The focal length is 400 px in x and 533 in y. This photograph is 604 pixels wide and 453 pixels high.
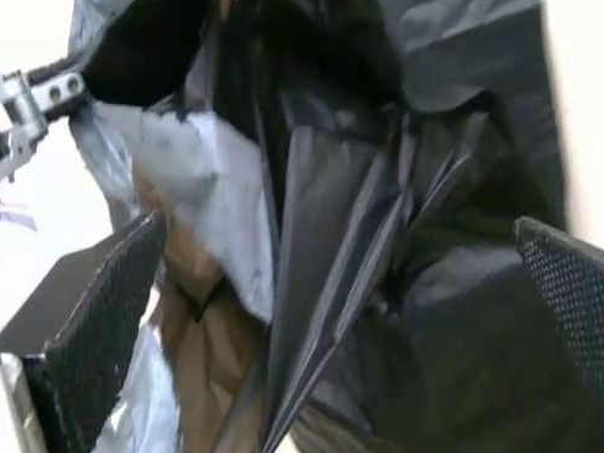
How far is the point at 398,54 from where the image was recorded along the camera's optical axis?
268mm

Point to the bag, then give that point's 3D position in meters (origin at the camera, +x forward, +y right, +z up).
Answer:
(397, 163), at (0.279, 0.067, 0.033)

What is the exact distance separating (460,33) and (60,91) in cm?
24.7

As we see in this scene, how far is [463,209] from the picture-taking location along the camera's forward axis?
27.6 centimetres

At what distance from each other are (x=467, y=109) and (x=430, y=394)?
0.161m

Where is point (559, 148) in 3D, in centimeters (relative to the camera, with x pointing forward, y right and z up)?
(24.4, 15.8, 3.6)

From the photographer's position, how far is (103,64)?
24.9 cm

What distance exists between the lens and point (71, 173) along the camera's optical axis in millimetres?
546

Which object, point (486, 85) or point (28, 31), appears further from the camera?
point (28, 31)

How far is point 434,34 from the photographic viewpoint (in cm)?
25.8

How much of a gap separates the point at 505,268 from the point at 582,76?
0.111 m

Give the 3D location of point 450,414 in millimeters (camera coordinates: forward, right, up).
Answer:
(306, 113, -108)

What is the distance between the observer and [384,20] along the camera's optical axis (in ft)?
0.873

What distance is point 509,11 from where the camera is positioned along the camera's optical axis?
239 mm

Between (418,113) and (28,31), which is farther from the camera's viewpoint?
(28,31)

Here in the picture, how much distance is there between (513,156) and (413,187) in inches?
2.52

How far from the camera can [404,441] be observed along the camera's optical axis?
33.0 cm
